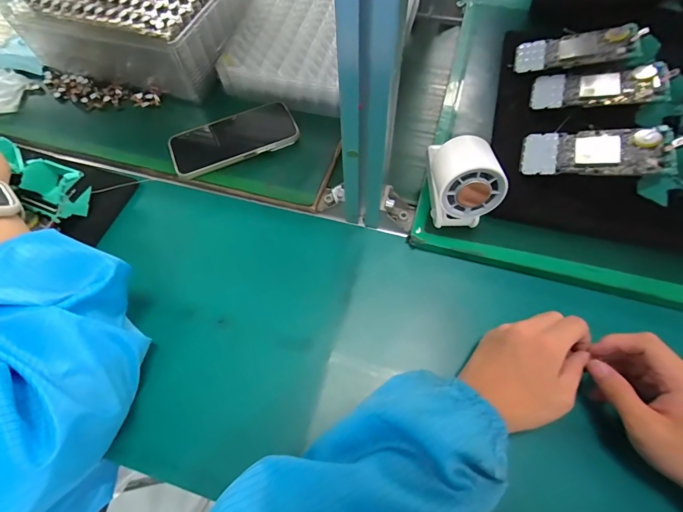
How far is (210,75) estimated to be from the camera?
508 mm

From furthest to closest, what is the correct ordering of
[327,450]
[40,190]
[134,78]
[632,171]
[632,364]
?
[134,78], [40,190], [632,171], [632,364], [327,450]

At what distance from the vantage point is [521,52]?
51.5 cm

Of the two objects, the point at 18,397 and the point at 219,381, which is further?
the point at 219,381

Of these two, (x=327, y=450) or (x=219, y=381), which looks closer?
(x=327, y=450)

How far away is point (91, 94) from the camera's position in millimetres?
528

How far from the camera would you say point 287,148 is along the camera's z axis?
0.480m

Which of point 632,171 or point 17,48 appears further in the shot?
point 17,48

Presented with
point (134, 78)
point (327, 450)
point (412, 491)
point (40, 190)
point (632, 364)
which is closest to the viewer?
point (412, 491)

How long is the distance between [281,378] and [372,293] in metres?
0.135

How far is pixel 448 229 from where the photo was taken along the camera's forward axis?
0.402m

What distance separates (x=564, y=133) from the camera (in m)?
0.426

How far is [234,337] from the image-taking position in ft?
1.287

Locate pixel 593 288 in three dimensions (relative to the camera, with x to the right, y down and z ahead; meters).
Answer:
(0.266, 0.034, 0.378)

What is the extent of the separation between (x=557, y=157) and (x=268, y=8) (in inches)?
18.07

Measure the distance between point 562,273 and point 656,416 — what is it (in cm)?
14.7

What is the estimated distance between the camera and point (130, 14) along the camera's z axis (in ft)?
1.489

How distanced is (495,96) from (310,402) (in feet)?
1.508

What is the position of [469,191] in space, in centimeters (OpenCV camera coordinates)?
(15.0, -7.6, 42.2)

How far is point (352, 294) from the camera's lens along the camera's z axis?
0.409 m

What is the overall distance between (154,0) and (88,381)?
0.475 metres

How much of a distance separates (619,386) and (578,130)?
29.9 centimetres

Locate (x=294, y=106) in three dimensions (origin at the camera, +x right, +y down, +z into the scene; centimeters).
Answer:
(-6.7, -21.4, 51.0)
